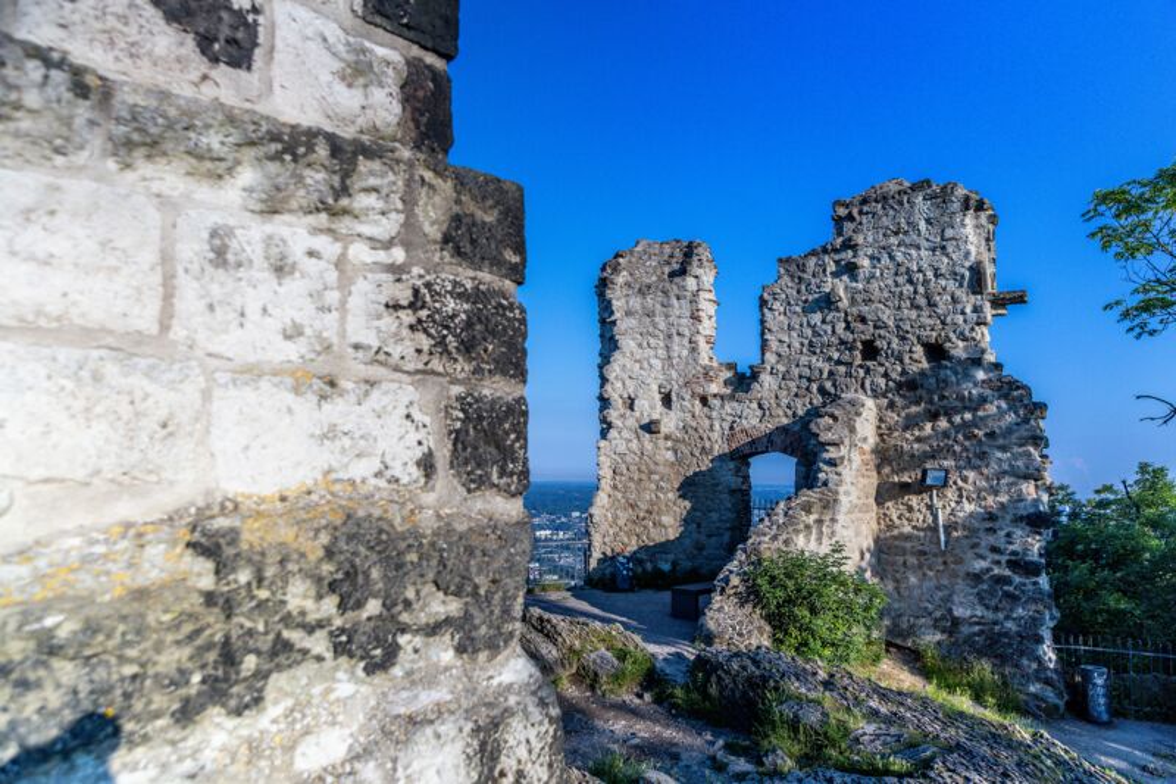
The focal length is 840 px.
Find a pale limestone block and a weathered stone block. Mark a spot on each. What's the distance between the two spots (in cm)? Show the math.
Pale limestone block: at (315, 433), depth ≈ 182.6 cm
Weathered stone block: at (257, 162), depth ≈ 180.4 cm
Difference in the image plane ≈ 59.5 cm
Depth difference = 182.6 − 180.4 = 2.2 cm
Distance = √(difference in the image plane² + depth difference²) = √(59.5² + 2.2²) = 59.5 cm
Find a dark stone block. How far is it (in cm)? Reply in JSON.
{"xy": [487, 225], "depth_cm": 207.7}
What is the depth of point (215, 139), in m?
1.766
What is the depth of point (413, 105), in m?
2.021
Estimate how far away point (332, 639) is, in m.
1.792
